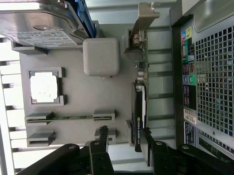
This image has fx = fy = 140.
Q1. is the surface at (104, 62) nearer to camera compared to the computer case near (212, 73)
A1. Yes

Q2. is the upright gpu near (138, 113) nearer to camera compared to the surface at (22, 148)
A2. Yes

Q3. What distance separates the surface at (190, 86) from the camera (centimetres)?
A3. 21.9

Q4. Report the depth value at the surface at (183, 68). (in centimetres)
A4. 23.4

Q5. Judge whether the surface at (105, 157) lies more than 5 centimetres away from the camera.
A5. Yes

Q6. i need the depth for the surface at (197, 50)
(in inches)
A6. 7.6

